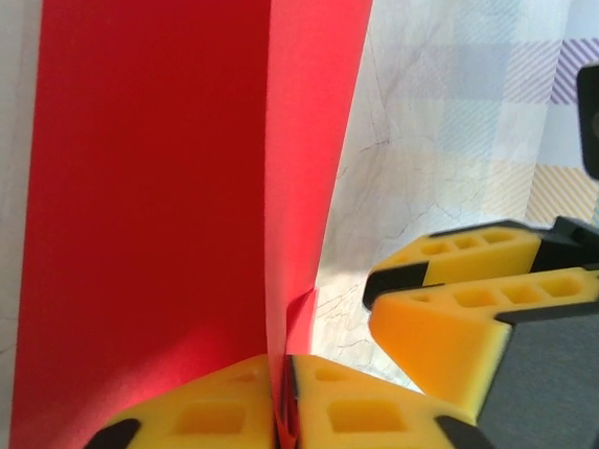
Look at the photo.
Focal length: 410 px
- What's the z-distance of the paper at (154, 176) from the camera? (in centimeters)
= 7.8
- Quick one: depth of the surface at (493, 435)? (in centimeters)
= 11.5
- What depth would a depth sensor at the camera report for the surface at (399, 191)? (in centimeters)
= 19.6
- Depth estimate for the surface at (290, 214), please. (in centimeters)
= 12.3
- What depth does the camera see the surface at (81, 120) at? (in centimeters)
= 6.7
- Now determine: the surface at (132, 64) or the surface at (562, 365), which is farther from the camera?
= surface at (562, 365)
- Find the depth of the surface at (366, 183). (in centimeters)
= 16.6
